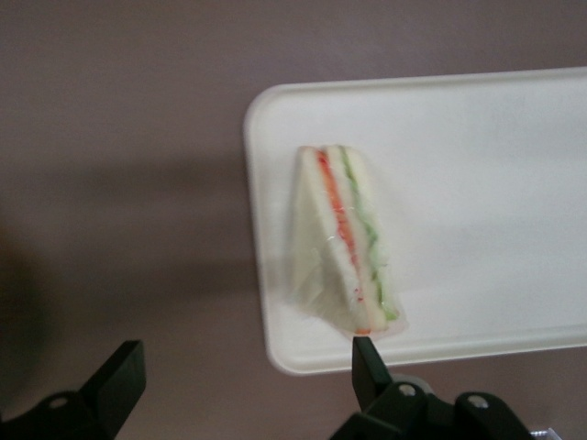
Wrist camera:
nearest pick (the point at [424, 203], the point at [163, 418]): the point at [424, 203]
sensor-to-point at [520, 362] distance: 37.6 cm
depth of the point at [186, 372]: 35.5 cm
